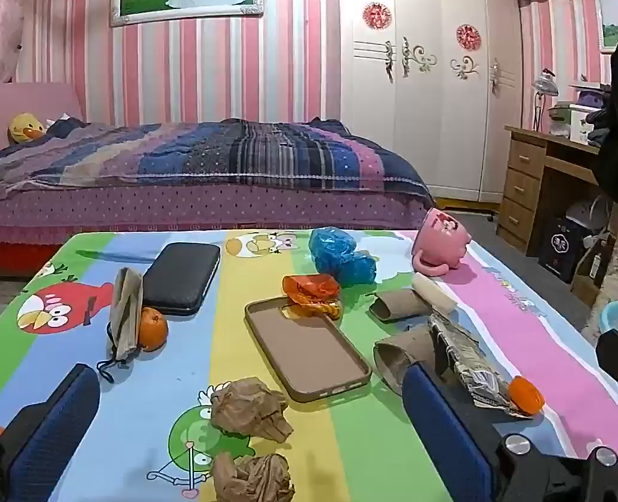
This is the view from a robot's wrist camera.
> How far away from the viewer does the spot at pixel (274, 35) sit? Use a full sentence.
The camera is separated from the spot at pixel (274, 35) by 274 cm.
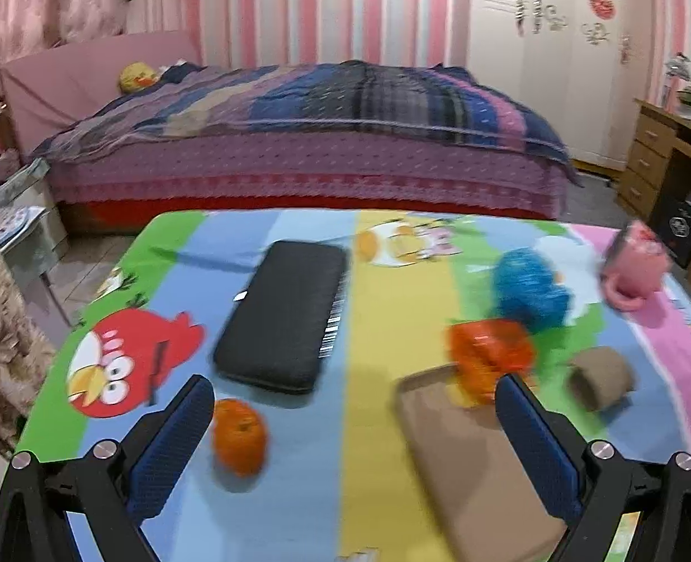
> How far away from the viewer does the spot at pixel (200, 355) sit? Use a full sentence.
The camera is separated from the spot at pixel (200, 355) by 25 cm.
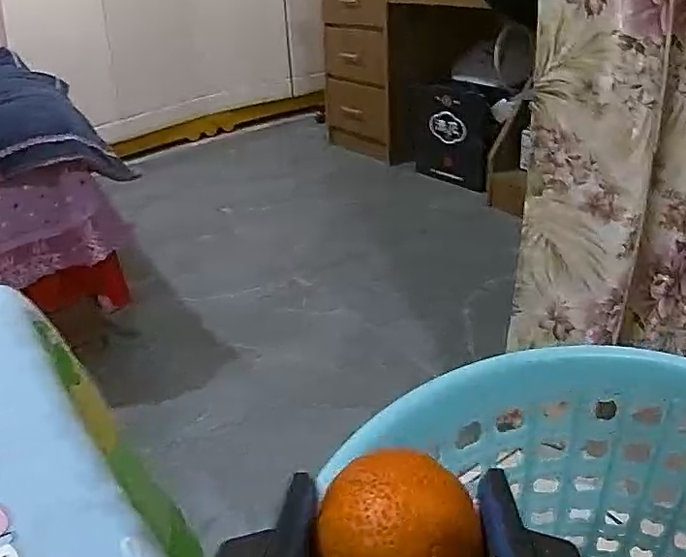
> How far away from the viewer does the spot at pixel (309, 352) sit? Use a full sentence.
The camera is separated from the spot at pixel (309, 352) by 114 cm.
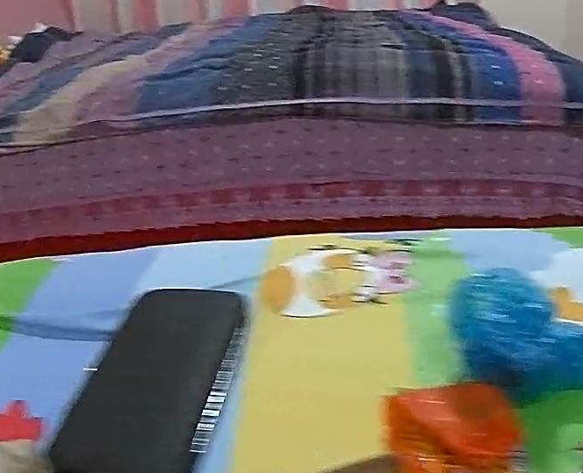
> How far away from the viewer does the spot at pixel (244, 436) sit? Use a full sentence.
The camera is separated from the spot at pixel (244, 436) by 26 cm.
